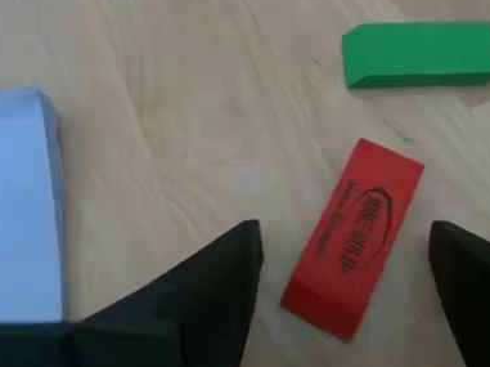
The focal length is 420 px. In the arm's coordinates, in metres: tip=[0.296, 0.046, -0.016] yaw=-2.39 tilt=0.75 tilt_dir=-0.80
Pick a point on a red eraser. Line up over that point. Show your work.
Red eraser: pixel (354, 238)
Spot straight below the gripper: (342, 235)
Gap right in the picture ≈ 0.003 m
Gap up in the picture ≈ -0.001 m
Picture right, in the arm's axes = (cos(yaw), sin(yaw)) = (cos(-2.39), sin(-2.39)) = (-0.731, -0.683)
Picture up, in the arm's axes = (-sin(yaw), cos(yaw)) = (0.683, -0.731)
Move = gap right * picture right + gap up * picture up = 0.003 * (-0.731, -0.683) + (-0.001) * (0.683, -0.731) = (-0.003, -0.001) m
Target = tip + move = (0.296, 0.046) + (-0.003, -0.001) = (0.293, 0.045) m
Distance to move = sqrt((-0.003)^2 + (-0.001)^2) = 0.003 m
Lined up to begin with (within 0.02 m)? 0.003 < 0.02, so yes
